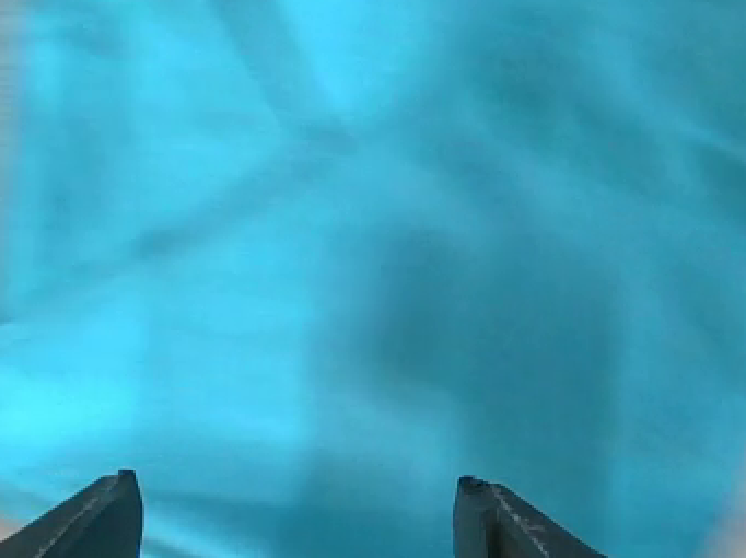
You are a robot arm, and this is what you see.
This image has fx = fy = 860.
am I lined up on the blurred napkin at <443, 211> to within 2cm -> No.
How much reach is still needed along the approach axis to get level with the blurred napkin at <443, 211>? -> 8.4cm.
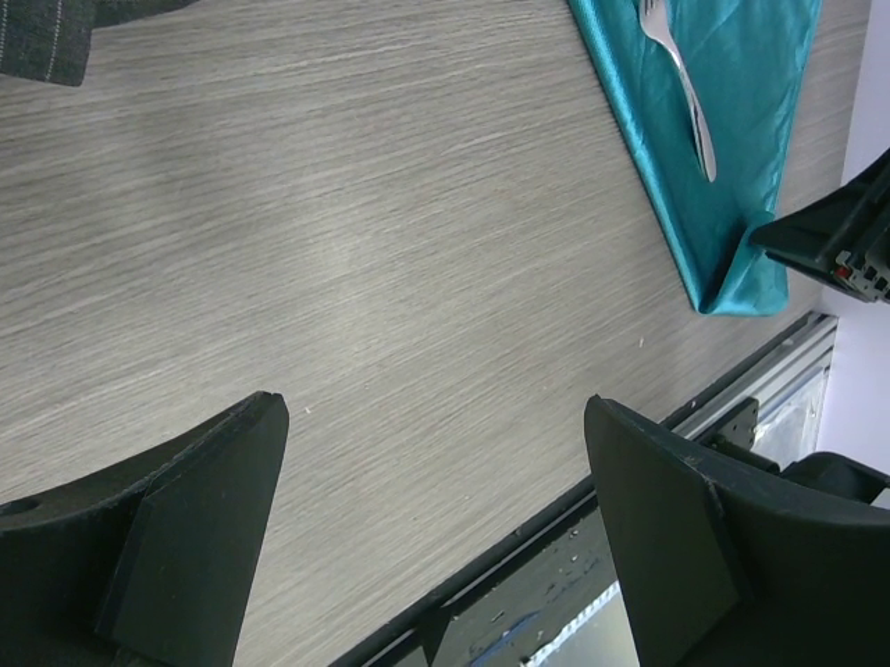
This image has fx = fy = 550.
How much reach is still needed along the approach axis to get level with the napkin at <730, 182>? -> 30.3cm.
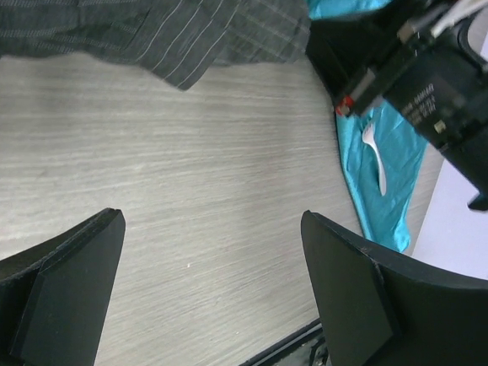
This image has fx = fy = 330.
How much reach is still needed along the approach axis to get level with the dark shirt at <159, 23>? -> 8.7cm.
